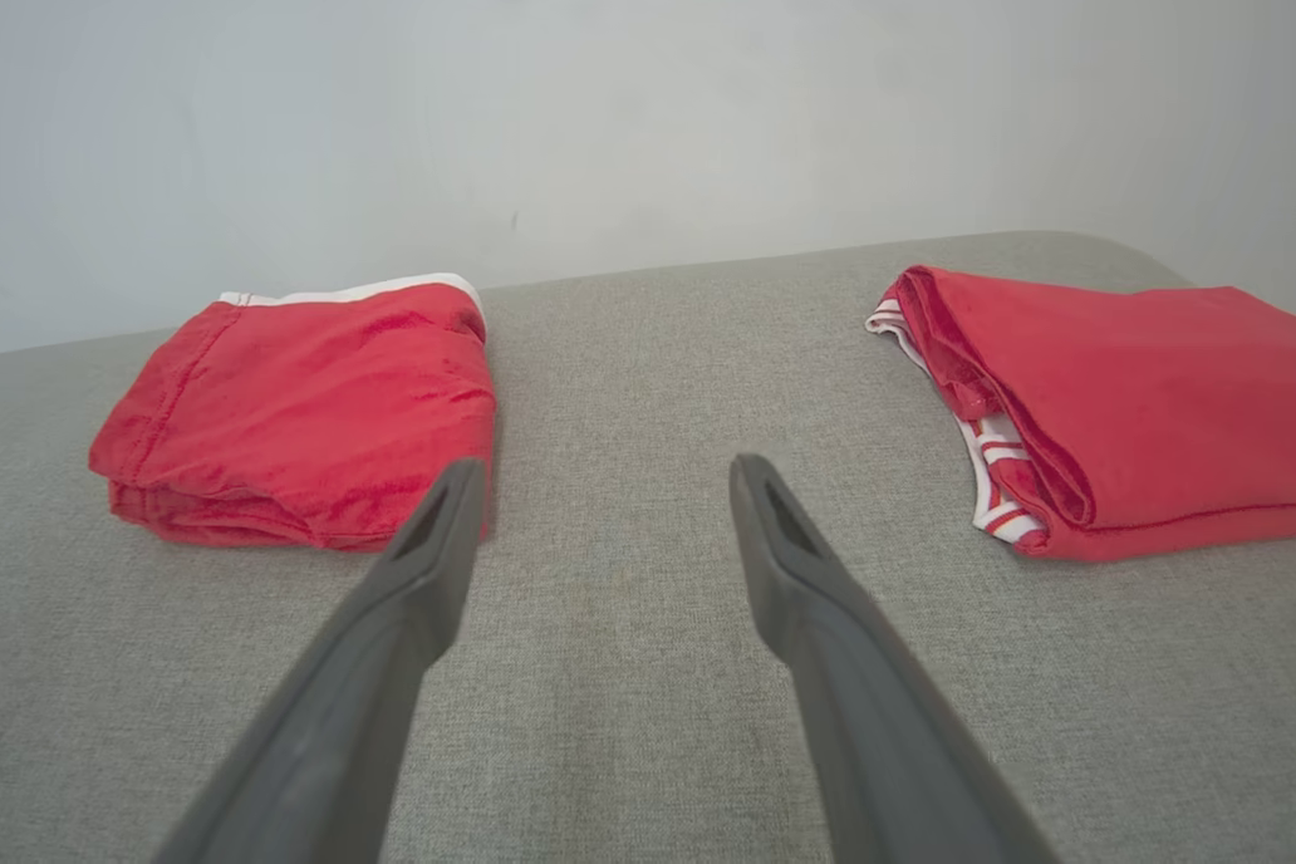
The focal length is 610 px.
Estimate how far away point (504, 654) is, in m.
0.213
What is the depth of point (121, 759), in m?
0.203
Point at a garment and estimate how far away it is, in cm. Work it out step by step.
Position in the image: (295, 416)
Opposite edges: (95, 439), (494, 404)
Size in the image = sqrt((494 - 95)**2 + (439 - 404)**2) = 401 px
Real size ~ 16.6 cm
Depth = focal length * real size / size in the image = 610 * 16.6 / 401 = 25.3 cm
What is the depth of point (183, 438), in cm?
25.0
